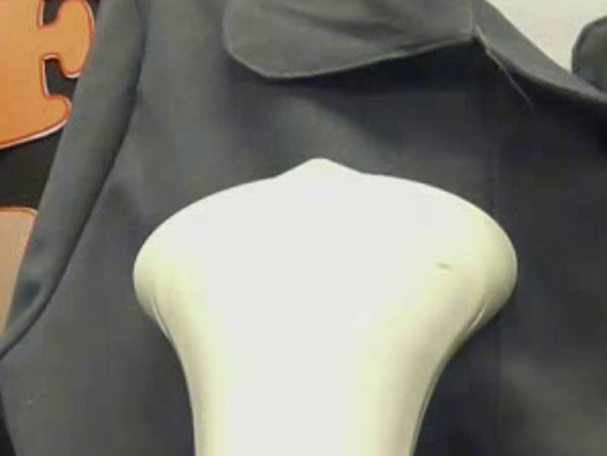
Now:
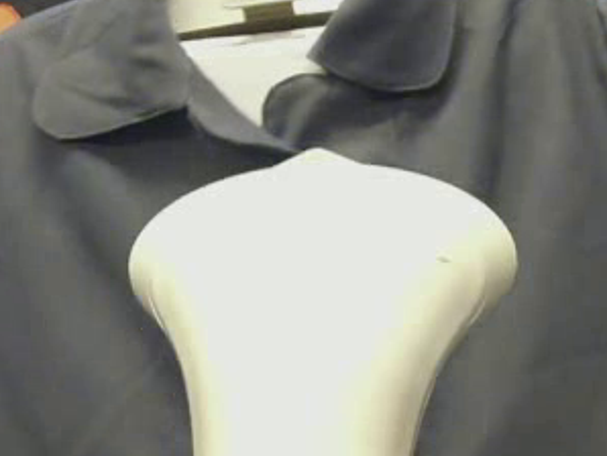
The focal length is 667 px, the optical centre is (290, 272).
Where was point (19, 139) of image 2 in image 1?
[197, 79]
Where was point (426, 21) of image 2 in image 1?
out of view
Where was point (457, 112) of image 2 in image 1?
out of view
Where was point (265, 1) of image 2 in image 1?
out of view
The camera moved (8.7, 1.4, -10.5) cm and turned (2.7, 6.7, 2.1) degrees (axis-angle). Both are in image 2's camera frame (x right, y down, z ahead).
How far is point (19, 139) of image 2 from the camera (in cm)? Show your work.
Match in image 1: (197, 79)
Lens distortion: too large to triangulate
Depth ≈ 34.7 cm
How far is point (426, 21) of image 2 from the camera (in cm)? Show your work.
Match in image 1: out of view, so can't triangulate
Depth ≈ 32.5 cm
